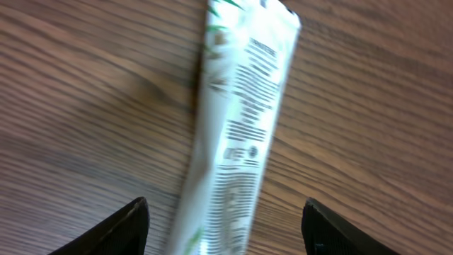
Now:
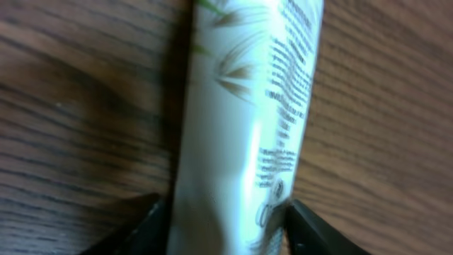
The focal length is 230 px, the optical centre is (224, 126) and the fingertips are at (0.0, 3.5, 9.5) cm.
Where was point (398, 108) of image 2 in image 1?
[371, 109]
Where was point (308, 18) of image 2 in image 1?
[275, 50]
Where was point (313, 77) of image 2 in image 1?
[283, 85]
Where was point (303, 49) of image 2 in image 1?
[267, 68]
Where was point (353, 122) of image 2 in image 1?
[327, 118]
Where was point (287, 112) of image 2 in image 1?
[253, 103]
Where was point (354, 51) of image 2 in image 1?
[328, 65]
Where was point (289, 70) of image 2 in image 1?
[252, 80]
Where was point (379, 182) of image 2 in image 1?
[353, 167]
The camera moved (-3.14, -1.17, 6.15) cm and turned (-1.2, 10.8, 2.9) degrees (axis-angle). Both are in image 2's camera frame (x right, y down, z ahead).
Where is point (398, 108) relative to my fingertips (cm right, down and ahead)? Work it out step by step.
Match in image 1: (371, 109)
Lens distortion: small
Corrected for the turn = (371, 109) rotated by (1.2, -10.8, -2.9) degrees = (315, 100)
Disparity in x = 315 - 398 = -83 px
Pixels from centre = 315 - 224 = 91 px
Depth = (focal length × move right - pixels from centre × move ahead) / disparity = (230 × (-3.14) - 91 × 6.15) / (-83) = (-722.2 - 559.65) / (-83) = -1281.85 / (-83) = 15.4 cm
Right of the camera ≈ 11.8 cm
Down from the camera ≈ -1.3 cm
From the fingertips = (right, down, depth) - fingertips = (11.8, -1.3, 15.4) - (0.0, 3.5, 9.5) = (11.8, -4.8, 5.9) cm
Is that point where the fingertips would close? no
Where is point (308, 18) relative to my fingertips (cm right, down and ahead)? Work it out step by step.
Match in image 1: (275, 50)
Lens distortion: small
Corrected for the turn = (275, 50) rotated by (1.2, -10.8, -2.9) degrees = (227, 45)
Disparity in x = 227 - 308 = -81 px
Pixels from centre = 227 - 224 = 3 px
Depth = (focal length × move right - pixels from centre × move ahead) / disparity = (230 × (-3.14) - 3 × 6.15) / (-81) = (-722.2 - 18.45) / (-81) = -740.65 / (-81) = 9.1 cm
Right of the camera = (x - centre x) × depth / focal length = (308 - 224) × 9.1 / 230 = 3.3 cm
Down from the camera = (y - centre y) × depth / focal length = (18 - 126) × 9.1 / 230 = -4.3 cm
From the fingertips = (right, down, depth) - fingertips = (3.3, -4.3, 9.1) - (0.0, 3.5, 9.5) = (3.3, -7.8, -0.4) cm
Is that point where the fingertips would close? no
